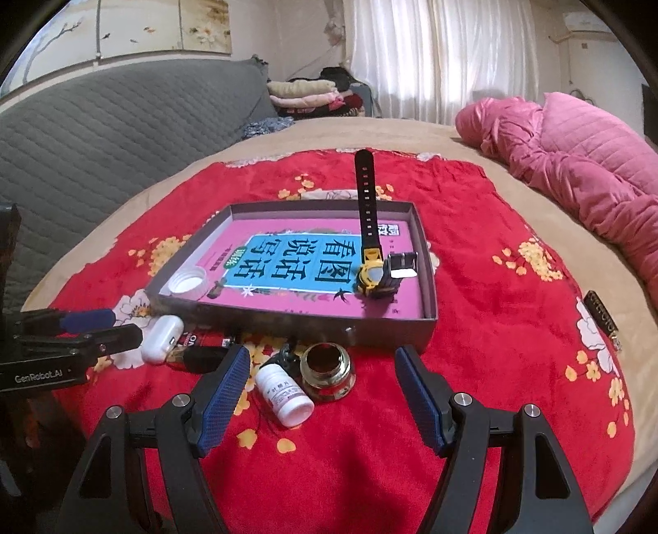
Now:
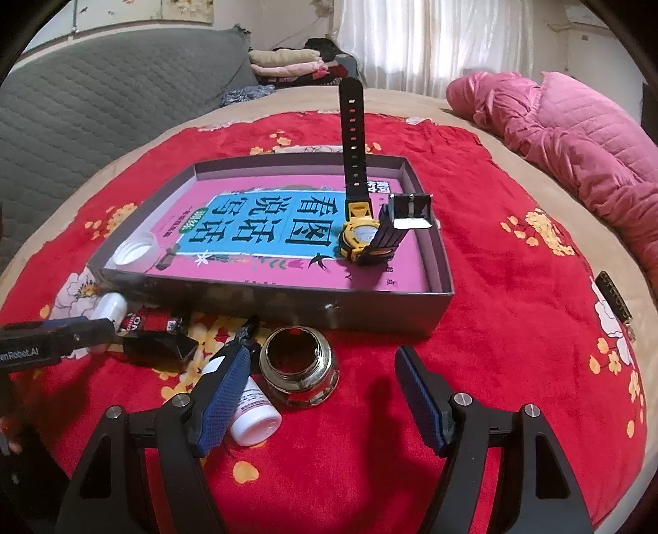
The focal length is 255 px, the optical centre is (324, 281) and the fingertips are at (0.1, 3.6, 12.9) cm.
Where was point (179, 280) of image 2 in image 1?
[229, 307]
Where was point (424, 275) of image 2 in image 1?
[421, 305]
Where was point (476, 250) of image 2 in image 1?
[469, 282]
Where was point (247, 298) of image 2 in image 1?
[286, 322]
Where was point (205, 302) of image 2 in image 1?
[253, 325]
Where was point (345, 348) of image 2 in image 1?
[360, 359]
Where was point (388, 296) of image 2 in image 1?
[390, 321]
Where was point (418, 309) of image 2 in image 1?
[413, 332]
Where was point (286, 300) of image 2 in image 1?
[316, 324]
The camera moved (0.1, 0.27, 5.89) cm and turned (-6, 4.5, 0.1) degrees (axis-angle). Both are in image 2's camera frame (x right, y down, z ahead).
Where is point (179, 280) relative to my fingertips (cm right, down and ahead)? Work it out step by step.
In image 1: (229, 307)
Lens distortion: too large to triangulate
Depth ≈ 14.2 cm
Right of the camera ≈ -9.1 cm
Down from the camera ≈ -0.1 cm
From the fingertips = (right, down, depth) − fingertips = (-9.1, -0.1, 14.2) − (0.1, 3.6, 12.9) = (-9.2, -3.7, 1.3) cm
Between the fingers? no
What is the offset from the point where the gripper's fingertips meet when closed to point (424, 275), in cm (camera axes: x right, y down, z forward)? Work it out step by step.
In image 1: (421, 305)
Lens distortion: too large to triangulate
Depth ≈ 17.4 cm
Right of the camera ≈ 7.2 cm
Down from the camera ≈ -0.5 cm
From the fingertips = (right, down, depth) − fingertips = (7.2, -0.5, 17.4) − (0.1, 3.6, 12.9) = (7.1, -4.1, 4.5) cm
Between the fingers? no
